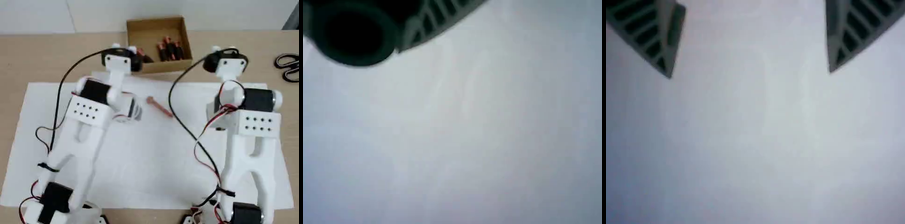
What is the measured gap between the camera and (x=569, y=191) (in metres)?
0.272

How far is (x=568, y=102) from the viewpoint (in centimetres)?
25.1

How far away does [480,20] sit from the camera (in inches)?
9.18

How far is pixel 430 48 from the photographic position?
0.782 feet
